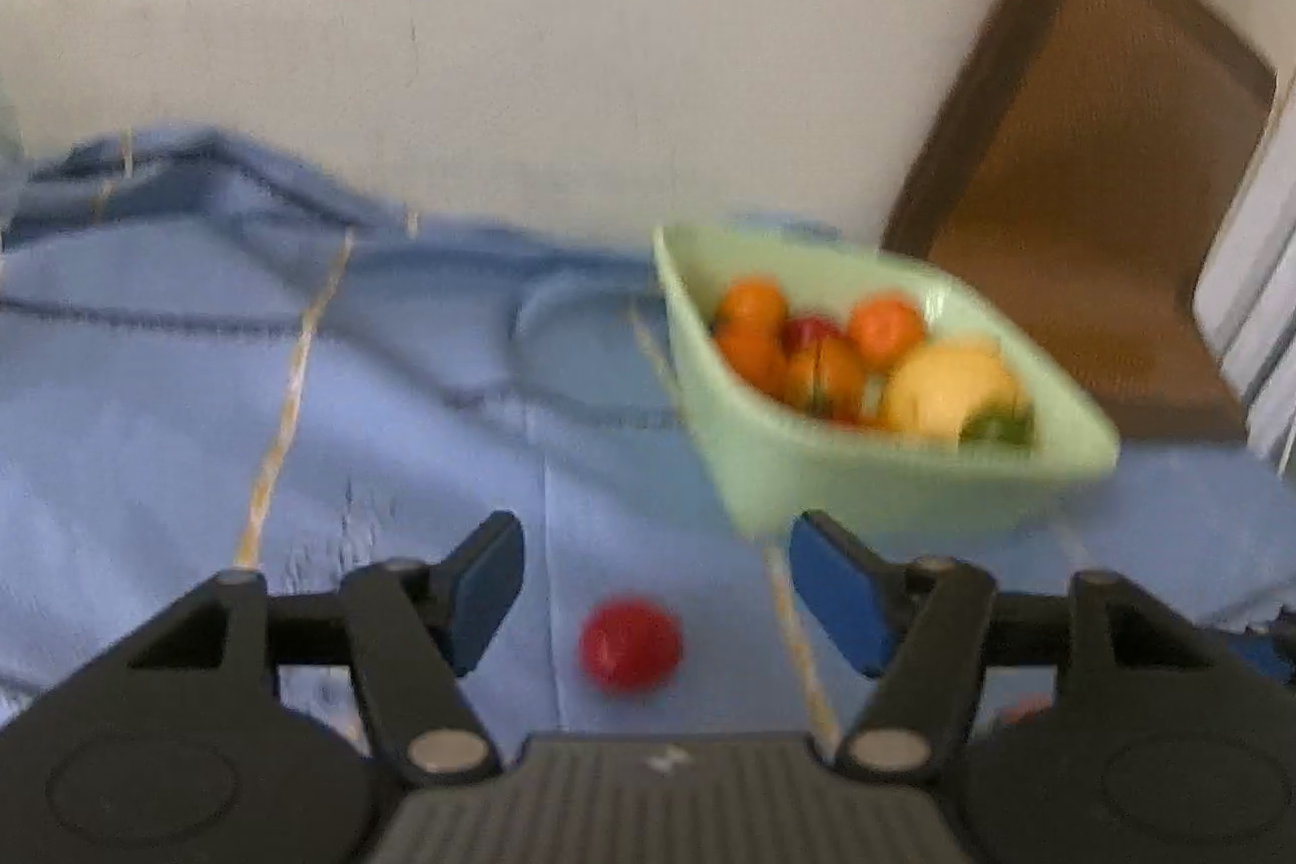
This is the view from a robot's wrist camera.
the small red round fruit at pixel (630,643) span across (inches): 1.0
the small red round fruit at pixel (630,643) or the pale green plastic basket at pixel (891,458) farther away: pale green plastic basket
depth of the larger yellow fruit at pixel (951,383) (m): 0.259
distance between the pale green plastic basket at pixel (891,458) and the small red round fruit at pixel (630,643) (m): 0.092
